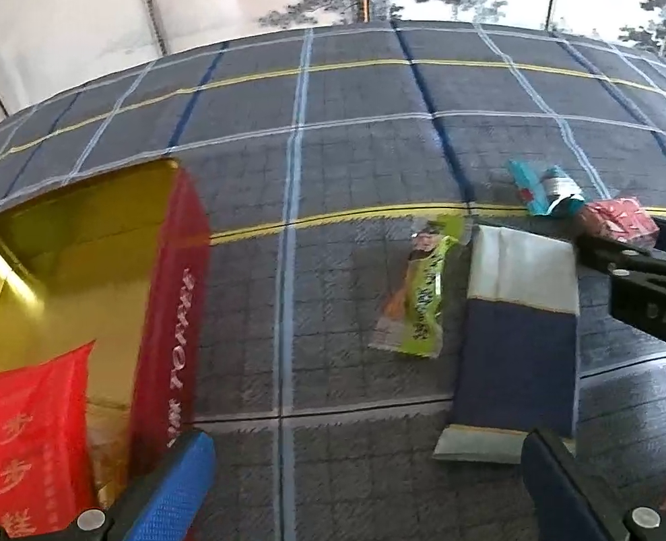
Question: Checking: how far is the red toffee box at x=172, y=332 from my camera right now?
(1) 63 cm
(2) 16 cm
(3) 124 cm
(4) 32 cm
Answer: 2

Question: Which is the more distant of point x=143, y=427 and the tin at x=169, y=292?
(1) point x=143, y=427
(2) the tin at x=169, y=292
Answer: 2

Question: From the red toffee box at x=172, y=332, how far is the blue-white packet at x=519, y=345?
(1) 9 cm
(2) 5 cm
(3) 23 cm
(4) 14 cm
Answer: 4

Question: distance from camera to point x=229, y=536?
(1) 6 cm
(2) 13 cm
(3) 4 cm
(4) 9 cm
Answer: 2

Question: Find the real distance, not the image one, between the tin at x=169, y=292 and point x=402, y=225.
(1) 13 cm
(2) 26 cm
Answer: 1

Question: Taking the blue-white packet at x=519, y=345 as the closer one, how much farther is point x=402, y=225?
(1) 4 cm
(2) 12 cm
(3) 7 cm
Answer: 3

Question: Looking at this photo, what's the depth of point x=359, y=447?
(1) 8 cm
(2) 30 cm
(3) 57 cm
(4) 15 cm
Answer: 4

